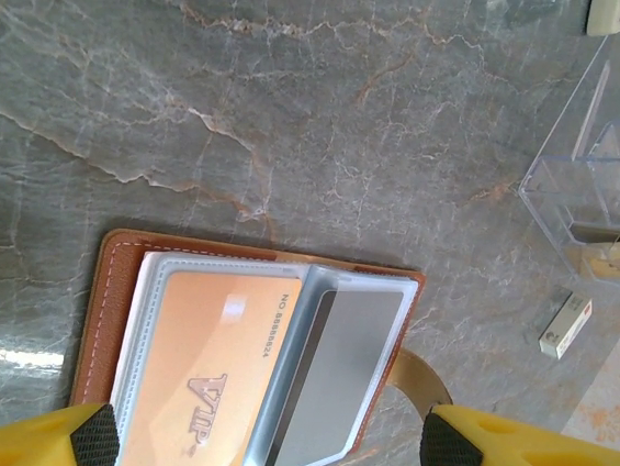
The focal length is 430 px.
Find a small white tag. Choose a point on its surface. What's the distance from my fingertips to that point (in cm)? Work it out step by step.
Where the fingertips would meet: pixel (269, 424), depth ~ 9.4 cm
Small white tag: pixel (566, 326), depth ~ 37.2 cm
Ahead = object depth - fingertip depth = 37.2 - 9.4 = 27.8 cm
Right of the fingertips ~ 26.3 cm
Down from the fingertips ~ 1.9 cm
Straight-line distance = sqrt(ahead**2 + right**2 + down**2) = sqrt(27.8**2 + 26.3**2 + 1.9**2) = 38.3 cm
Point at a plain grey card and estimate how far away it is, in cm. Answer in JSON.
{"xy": [339, 379], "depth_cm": 18.8}
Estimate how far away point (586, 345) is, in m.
0.50
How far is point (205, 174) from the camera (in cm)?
12.4
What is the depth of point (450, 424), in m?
0.08
